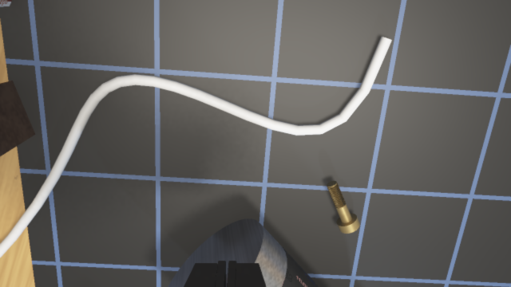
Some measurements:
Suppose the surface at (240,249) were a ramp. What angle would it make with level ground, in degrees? 90
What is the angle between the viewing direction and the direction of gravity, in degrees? 19
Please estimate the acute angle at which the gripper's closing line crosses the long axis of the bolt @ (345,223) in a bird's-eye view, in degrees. 65
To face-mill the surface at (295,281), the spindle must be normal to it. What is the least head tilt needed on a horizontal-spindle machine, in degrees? 17
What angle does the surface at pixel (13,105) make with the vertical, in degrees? 0
